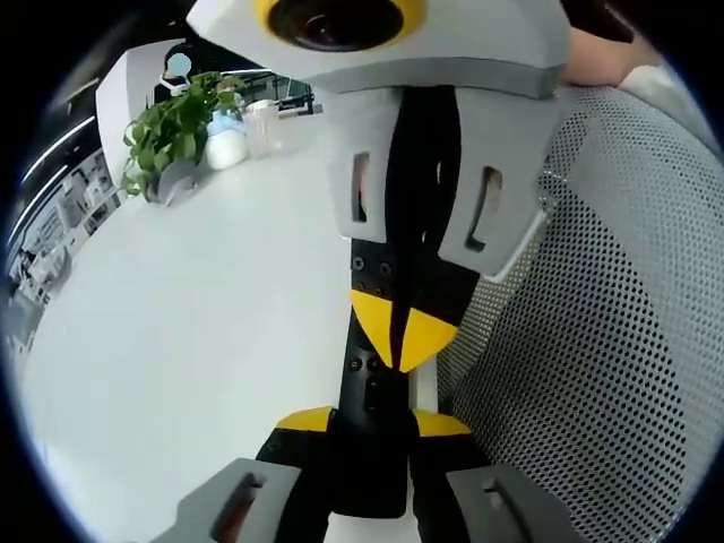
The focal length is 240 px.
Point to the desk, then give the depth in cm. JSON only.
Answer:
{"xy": [192, 339], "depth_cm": 16.5}

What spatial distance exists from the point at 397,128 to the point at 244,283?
0.658 feet

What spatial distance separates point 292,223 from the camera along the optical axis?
269mm

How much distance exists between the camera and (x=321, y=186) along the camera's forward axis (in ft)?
1.098

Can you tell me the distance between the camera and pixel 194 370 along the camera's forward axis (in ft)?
0.480

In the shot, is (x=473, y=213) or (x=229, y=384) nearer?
(x=473, y=213)

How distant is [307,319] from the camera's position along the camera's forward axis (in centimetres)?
18.3

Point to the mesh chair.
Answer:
[588, 339]

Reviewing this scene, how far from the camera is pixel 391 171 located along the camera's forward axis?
2.79 inches

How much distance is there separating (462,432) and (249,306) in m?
0.187

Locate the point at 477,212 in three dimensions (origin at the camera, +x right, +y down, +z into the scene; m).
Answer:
(0.031, -0.021, 0.063)

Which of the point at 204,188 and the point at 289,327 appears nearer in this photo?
the point at 289,327

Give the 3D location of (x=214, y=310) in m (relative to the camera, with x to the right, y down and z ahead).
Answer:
(-0.147, 0.024, 0.186)

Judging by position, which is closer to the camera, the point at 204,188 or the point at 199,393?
the point at 199,393

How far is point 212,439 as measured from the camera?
11.3 cm

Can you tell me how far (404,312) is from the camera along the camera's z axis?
0.110 m

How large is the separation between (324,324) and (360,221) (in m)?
0.114

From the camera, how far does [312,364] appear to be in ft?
0.524

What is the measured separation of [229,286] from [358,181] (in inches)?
7.47
